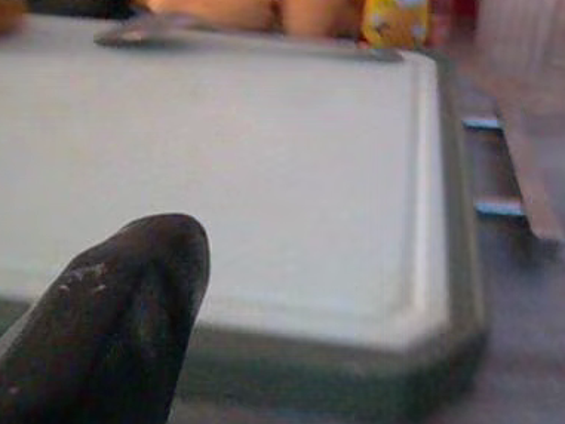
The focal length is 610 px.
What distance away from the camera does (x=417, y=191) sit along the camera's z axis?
0.733 ft

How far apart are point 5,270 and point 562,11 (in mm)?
314

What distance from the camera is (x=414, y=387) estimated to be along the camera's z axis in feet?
0.486

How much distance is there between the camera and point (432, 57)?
0.380m

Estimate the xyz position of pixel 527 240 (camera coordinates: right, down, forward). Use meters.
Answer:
(0.096, 0.011, 0.229)

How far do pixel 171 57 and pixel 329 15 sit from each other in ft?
0.415

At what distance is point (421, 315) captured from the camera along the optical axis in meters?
0.162

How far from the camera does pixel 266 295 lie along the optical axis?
0.171 m

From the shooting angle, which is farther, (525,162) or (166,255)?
(525,162)

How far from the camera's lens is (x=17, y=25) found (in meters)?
0.400

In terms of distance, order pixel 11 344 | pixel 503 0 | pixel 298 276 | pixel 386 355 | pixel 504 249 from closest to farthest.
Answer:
pixel 11 344 < pixel 386 355 < pixel 298 276 < pixel 504 249 < pixel 503 0

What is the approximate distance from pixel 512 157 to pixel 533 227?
0.060m

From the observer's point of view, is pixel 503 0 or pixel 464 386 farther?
pixel 503 0

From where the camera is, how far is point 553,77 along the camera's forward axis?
1.158ft

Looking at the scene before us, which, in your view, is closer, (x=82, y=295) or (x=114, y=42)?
(x=82, y=295)

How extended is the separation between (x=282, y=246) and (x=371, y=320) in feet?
0.141

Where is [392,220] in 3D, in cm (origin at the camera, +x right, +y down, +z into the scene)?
(3.8, 0.3, 20.7)

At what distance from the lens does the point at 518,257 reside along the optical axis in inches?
8.59

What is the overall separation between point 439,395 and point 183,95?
20.6 centimetres

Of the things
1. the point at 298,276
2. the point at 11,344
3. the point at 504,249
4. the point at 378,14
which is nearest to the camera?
the point at 11,344

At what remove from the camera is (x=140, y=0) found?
1.568 ft

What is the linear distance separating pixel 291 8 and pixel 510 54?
0.155 metres

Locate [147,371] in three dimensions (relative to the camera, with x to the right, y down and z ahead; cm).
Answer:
(-1.6, 2.0, 7.7)
